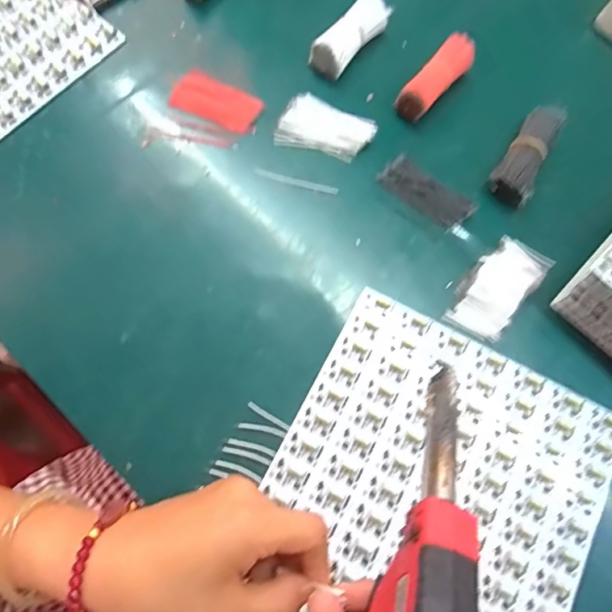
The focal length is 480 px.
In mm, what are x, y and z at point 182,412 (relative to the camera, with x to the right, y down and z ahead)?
(-101, 87, 389)

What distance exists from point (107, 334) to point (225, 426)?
0.430 ft

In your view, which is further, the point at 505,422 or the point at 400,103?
the point at 400,103

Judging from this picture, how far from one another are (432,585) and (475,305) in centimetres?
26.9

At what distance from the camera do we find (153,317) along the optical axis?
41.3cm

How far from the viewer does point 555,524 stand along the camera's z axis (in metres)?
0.370

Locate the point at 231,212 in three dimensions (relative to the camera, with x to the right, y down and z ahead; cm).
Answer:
(-6.8, -8.5, 43.5)

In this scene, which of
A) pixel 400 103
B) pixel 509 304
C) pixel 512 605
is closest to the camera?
pixel 512 605

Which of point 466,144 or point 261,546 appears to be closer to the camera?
point 261,546

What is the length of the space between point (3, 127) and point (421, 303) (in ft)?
1.400

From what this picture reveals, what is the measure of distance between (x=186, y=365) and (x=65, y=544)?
0.551 ft

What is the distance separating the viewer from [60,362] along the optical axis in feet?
1.325

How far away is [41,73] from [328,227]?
12.79 inches

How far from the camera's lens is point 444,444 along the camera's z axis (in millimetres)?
248

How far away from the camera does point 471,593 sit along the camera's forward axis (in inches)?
7.80

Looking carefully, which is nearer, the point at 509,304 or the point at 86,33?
the point at 509,304

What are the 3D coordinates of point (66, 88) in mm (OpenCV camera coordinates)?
(-238, -216, 474)

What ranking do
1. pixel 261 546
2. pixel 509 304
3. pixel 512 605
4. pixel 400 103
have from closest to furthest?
pixel 261 546
pixel 512 605
pixel 509 304
pixel 400 103

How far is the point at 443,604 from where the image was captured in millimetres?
189

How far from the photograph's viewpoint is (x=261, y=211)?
1.438 ft

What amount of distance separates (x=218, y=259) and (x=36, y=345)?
170 mm

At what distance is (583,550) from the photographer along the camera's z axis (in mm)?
365

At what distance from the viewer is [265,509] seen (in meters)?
0.245
